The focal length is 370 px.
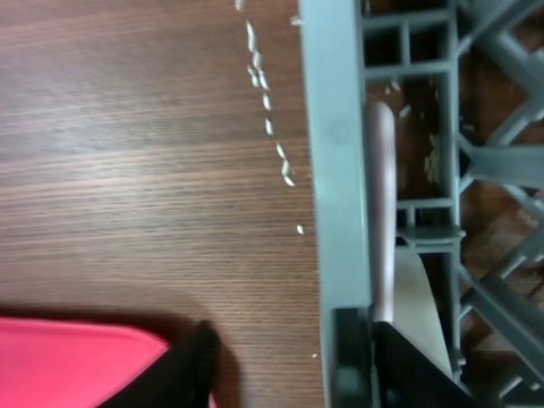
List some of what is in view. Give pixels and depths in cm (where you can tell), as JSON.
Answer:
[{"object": "large grey plastic grid-floored rack", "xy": [337, 170], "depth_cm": 7.5}, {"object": "white plastic spoon", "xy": [384, 204]}, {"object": "brown wooden table", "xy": [103, 170], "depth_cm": 18.7}]

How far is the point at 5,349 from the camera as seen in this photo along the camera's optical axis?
8.21 inches

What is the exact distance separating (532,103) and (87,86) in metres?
0.201

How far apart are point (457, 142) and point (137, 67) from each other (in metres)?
0.149

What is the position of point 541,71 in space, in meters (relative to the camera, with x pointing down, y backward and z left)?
(-0.053, -0.138, -0.107)

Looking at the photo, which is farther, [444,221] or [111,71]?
[111,71]

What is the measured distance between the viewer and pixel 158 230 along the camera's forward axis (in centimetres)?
18.6

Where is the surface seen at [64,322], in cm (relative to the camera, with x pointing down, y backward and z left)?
(6.3, -19.9, 10.9)

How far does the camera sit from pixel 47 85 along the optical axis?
18.6 centimetres

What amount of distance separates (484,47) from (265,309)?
0.153 m

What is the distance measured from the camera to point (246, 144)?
0.563 ft

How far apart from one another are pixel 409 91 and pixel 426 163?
0.032 meters

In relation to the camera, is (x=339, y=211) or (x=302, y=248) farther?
(x=302, y=248)

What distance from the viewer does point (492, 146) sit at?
0.143 metres

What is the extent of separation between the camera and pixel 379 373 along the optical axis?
8.2cm

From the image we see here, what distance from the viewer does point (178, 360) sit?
70 millimetres

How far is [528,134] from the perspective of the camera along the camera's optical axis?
14.9 centimetres

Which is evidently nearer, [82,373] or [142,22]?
[142,22]
